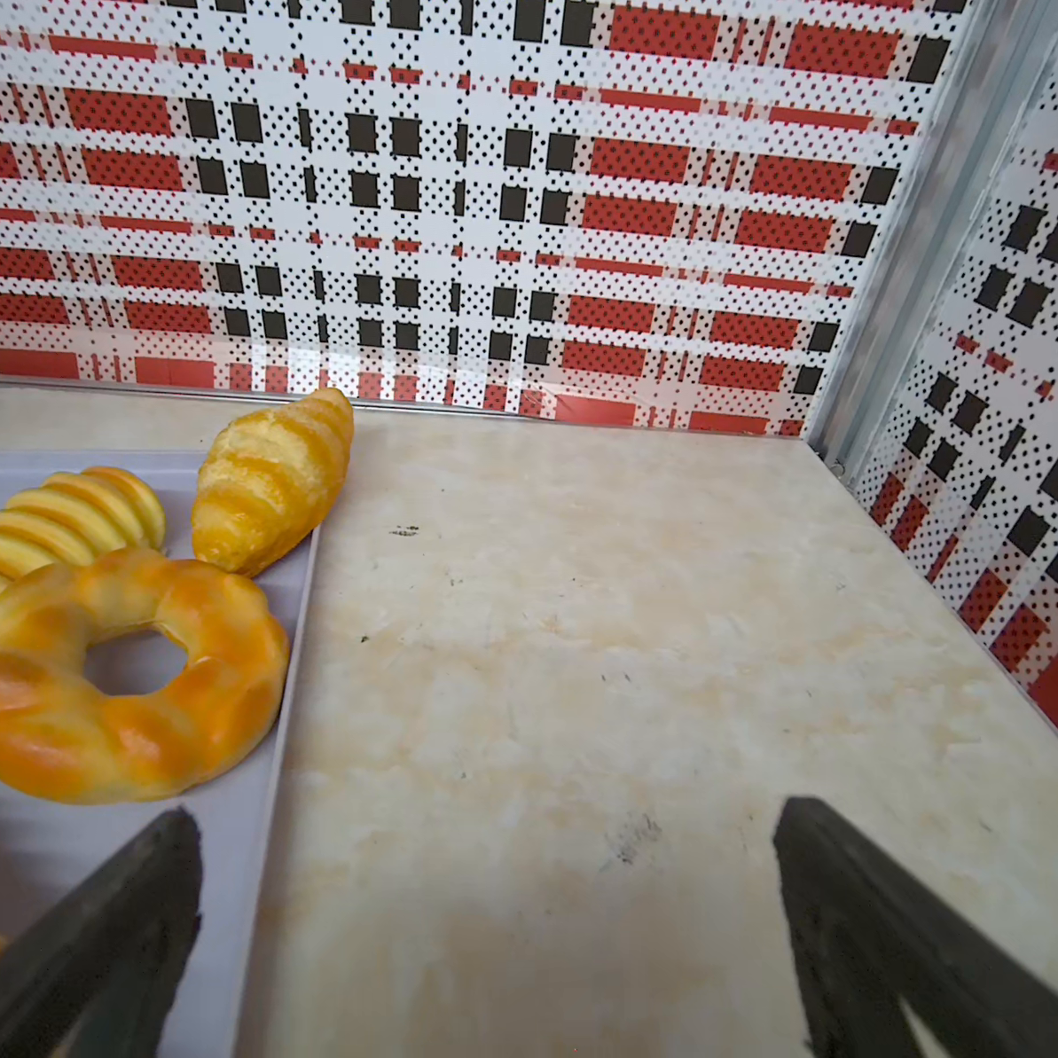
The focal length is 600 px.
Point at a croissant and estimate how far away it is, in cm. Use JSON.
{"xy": [274, 473], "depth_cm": 29.0}
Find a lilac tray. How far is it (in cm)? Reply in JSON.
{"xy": [26, 846], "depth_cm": 19.0}
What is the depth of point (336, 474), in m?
0.321
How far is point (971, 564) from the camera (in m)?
0.388
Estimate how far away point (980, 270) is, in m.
0.395
